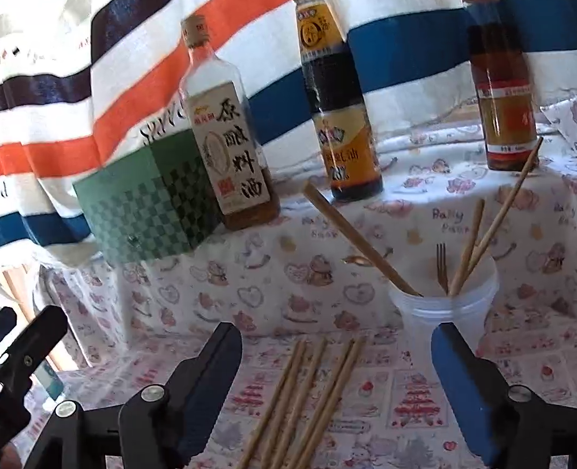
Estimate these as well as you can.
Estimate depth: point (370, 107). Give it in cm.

28.4 cm.

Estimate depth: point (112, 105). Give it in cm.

40.2 cm.

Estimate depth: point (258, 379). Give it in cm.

34.6 cm.

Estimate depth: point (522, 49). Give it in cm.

23.0 cm.

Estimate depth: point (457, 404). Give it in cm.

7.5 cm.

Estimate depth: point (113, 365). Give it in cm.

48.8 cm.

